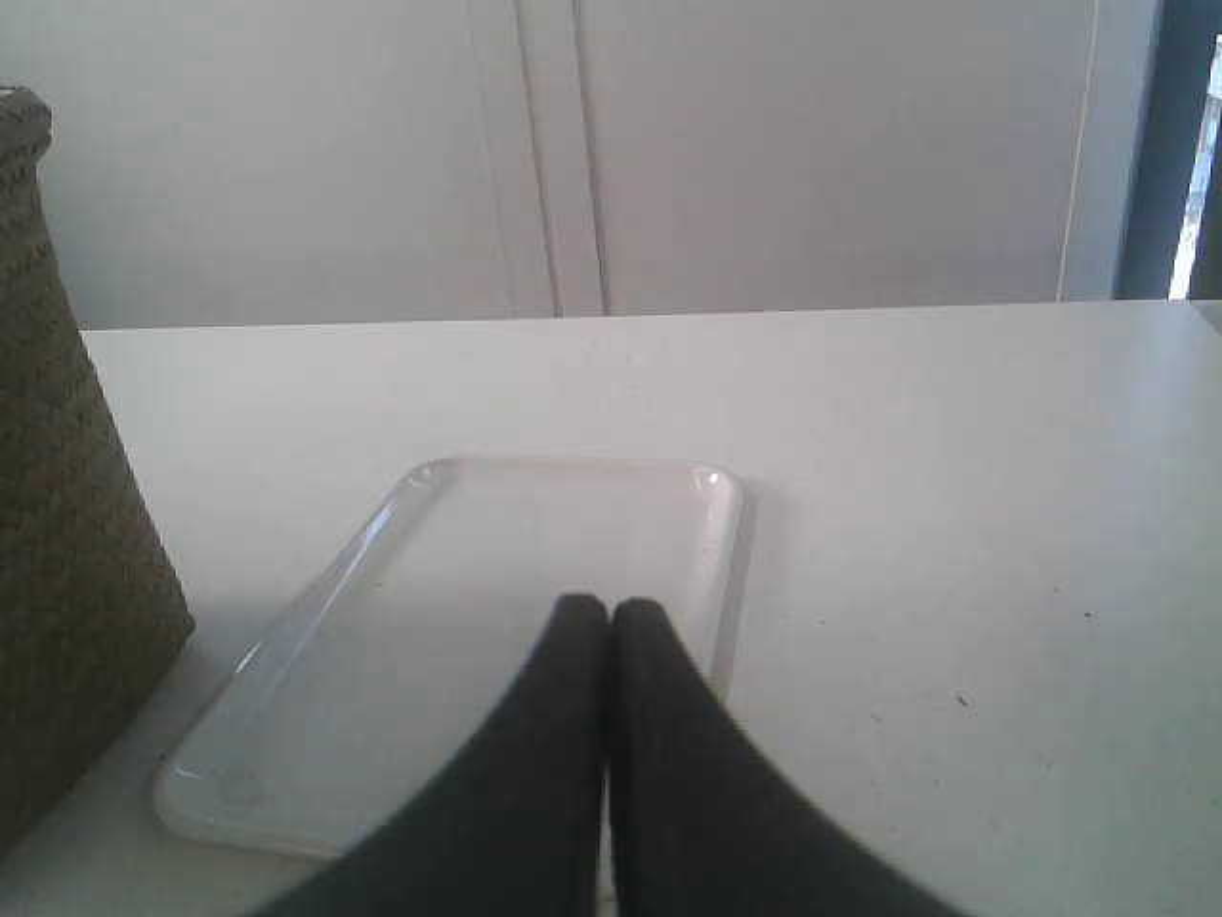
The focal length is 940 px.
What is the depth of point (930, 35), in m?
0.709
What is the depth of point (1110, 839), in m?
0.293
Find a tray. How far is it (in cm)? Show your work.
Pixel: (478, 631)
Opposite edges: (170, 756), (747, 494)
Size in the image = √((747 − 170)² + (756 − 494)²) = 634 px
Physical size ≈ 28.6 cm
Distance from the camera = focal length × physical size ÷ size in the image = 940 × 28.6 ÷ 634 = 42.4 cm
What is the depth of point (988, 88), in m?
0.716
